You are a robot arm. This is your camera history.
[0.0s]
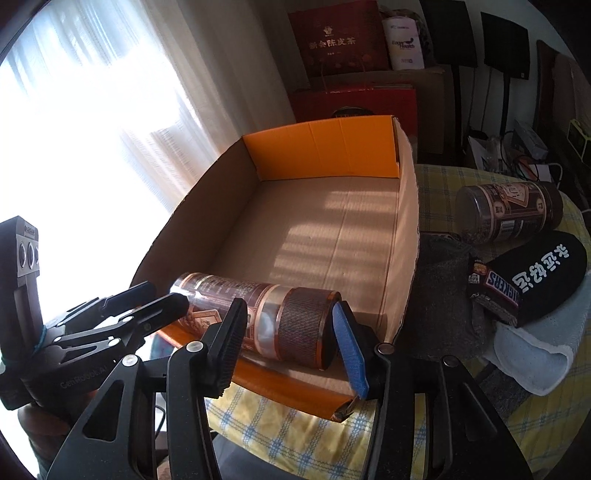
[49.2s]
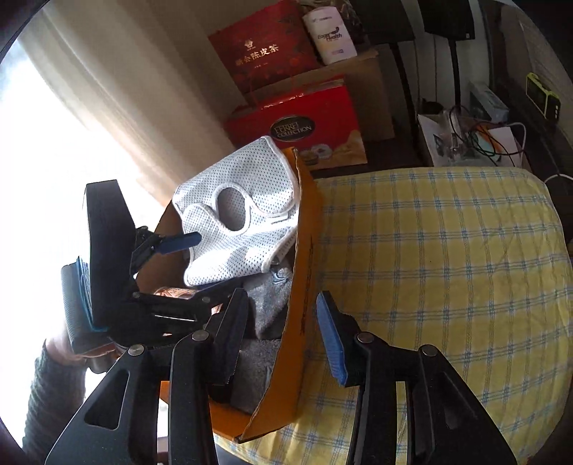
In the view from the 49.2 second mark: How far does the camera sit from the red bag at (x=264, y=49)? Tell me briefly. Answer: 0.384 metres from the camera.
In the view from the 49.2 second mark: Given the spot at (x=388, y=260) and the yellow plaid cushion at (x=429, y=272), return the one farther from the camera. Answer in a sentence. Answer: The spot at (x=388, y=260) is the more distant one.
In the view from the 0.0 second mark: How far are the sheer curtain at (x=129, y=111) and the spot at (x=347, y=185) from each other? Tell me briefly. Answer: Straight line: 0.356 metres.
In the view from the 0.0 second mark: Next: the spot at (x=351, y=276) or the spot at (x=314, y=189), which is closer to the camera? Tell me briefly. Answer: The spot at (x=351, y=276).
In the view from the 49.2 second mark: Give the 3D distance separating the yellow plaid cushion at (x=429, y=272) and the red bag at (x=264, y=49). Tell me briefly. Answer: About 0.560 metres apart.
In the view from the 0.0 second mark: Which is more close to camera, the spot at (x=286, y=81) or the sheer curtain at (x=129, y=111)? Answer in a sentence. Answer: That's the sheer curtain at (x=129, y=111).
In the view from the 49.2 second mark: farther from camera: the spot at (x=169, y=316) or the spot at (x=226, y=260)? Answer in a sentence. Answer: I'd go with the spot at (x=226, y=260).
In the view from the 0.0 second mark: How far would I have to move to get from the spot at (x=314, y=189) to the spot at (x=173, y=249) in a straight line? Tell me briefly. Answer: Estimated: 0.212 metres.
